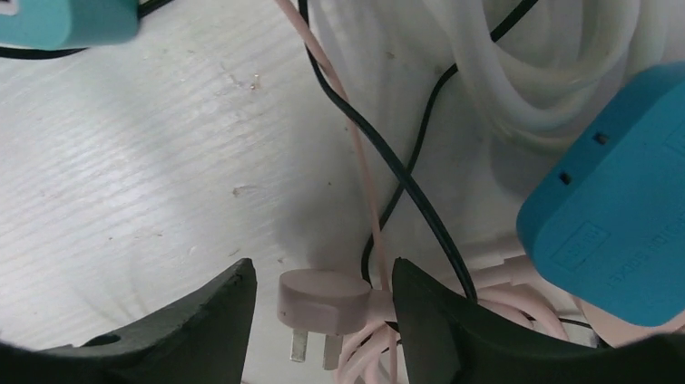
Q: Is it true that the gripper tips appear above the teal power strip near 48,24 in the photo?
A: No.
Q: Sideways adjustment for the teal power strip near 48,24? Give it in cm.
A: 7.3 centimeters to the left to line up with the teal power strip near 48,24.
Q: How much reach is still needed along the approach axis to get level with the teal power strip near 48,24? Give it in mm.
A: 24 millimeters or so.
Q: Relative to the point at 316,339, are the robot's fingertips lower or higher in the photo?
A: The robot's fingertips are higher in the photo.
